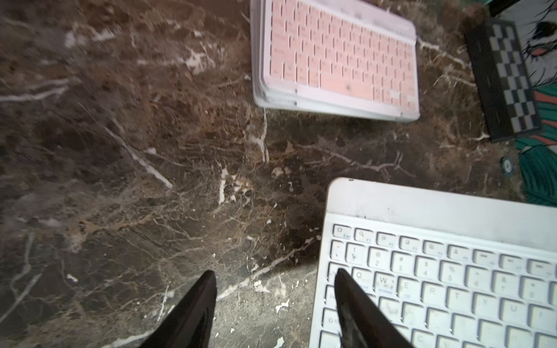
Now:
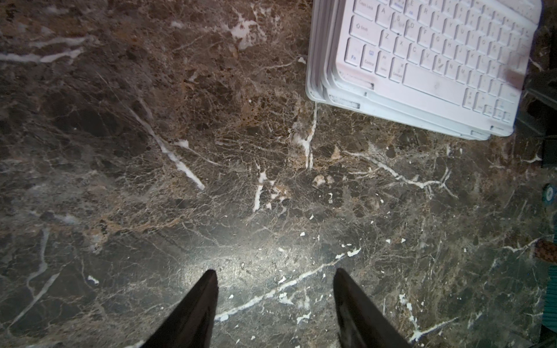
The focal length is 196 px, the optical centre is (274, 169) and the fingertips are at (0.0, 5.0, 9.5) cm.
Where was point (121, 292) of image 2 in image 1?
[98, 289]
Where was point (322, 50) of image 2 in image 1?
[258, 67]
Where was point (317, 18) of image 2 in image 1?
[253, 46]
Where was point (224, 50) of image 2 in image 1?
[181, 76]
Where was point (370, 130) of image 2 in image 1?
[317, 125]
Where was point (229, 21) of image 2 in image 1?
[183, 56]
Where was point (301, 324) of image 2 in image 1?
[281, 313]
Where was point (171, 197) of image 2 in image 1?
[143, 196]
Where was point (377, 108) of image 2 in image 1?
[313, 103]
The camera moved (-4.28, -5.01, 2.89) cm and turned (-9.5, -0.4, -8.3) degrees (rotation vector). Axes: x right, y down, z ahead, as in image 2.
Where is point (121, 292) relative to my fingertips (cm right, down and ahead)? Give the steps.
Match in image 1: (98, 289)
Lens distortion: small
Corrected for the turn = (98, 289) rotated by (9.5, 0.4, 8.3) degrees = (101, 224)
Disparity in y = 224 - 292 = -68 px
Pixels from centre = 224 - 169 = 55 px
Depth = (focal length · move down - pixels from centre · move ahead) / disparity = (196 · (-5.01) - 55 · 2.89) / (-68) = (-981.96 - 158.95) / (-68) = -1140.91 / (-68) = 16.8 cm
Right of the camera ≈ -13.1 cm
Down from the camera ≈ 9.9 cm
From the fingertips = (right, down, depth) - fingertips = (-13.1, 9.9, 16.8) - (0.0, 5.0, 9.5) = (-13.1, 4.9, 7.3) cm
Is that point where the fingertips would close? no
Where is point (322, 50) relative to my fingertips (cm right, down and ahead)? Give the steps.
Match in image 1: (258, 67)
Lens distortion: small
Corrected for the turn = (258, 67) rotated by (9.5, 0.4, 8.3) degrees = (277, 20)
Disparity in x = 277 - 322 = -45 px
Pixels from centre = 277 - 274 = 3 px
Depth = (focal length · move right - pixels from centre · move ahead) / disparity = (196 · (-4.28) - 3 · 2.89) / (-45) = (-838.88 - 8.67) / (-45) = -847.55 / (-45) = 18.8 cm
Right of the camera ≈ 4.6 cm
Down from the camera ≈ -10.6 cm
From the fingertips = (right, down, depth) - fingertips = (4.6, -10.6, 18.8) - (0.0, 5.0, 9.5) = (4.6, -15.6, 9.3) cm
Is that point where the fingertips would close? no
